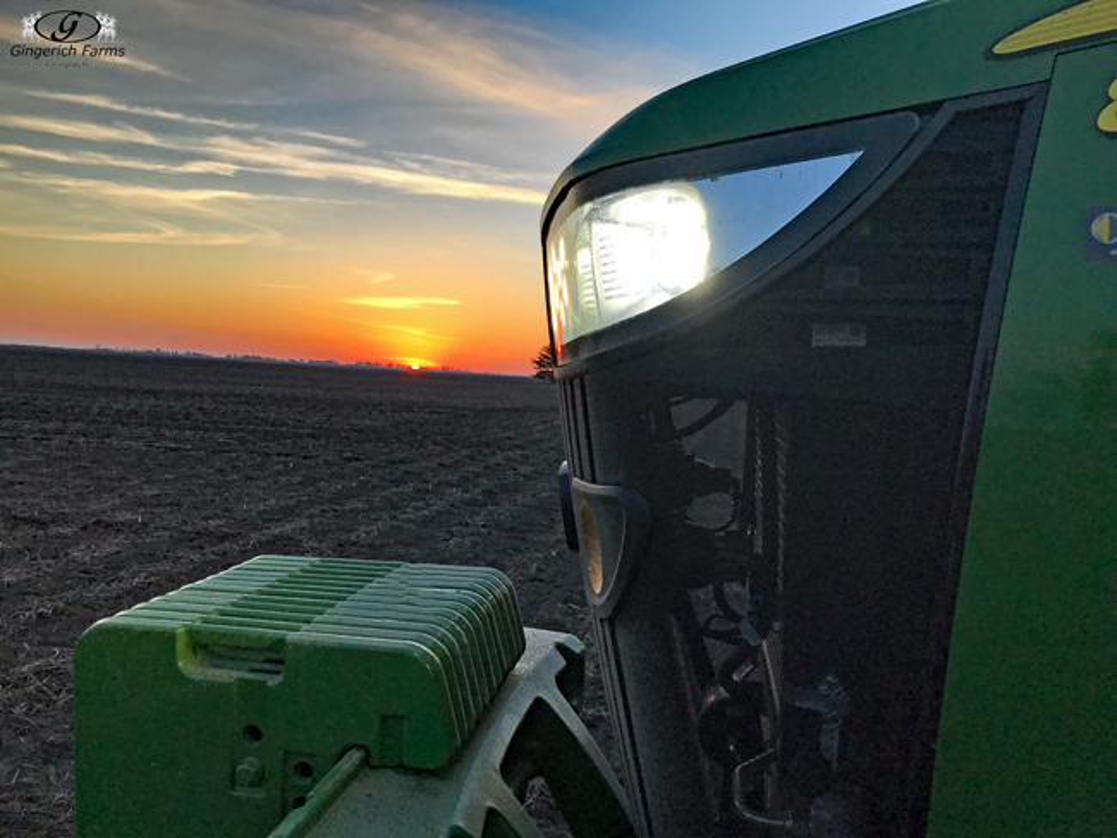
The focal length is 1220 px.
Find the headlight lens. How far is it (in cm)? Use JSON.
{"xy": [671, 237], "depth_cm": 143.4}
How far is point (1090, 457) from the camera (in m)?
1.222
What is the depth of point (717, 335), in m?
1.414
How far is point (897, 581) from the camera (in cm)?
143.3
